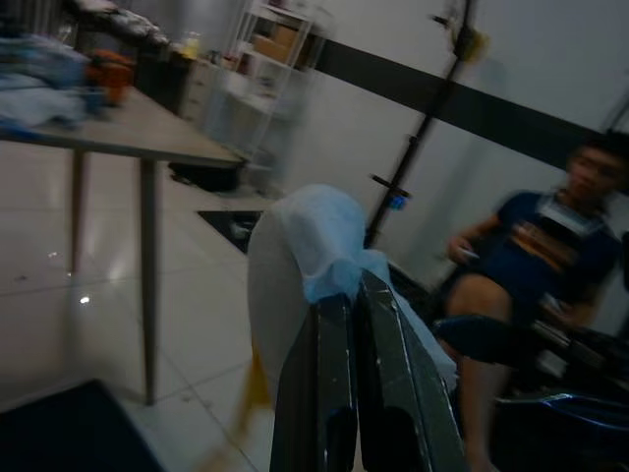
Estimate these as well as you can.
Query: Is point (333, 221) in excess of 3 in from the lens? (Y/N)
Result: Y
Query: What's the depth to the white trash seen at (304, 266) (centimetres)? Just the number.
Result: 10.0
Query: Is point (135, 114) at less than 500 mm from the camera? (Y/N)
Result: N
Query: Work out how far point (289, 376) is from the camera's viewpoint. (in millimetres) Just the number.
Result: 73
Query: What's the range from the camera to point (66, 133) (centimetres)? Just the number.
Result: 63.1
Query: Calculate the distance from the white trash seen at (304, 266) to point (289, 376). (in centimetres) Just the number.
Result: 3.2
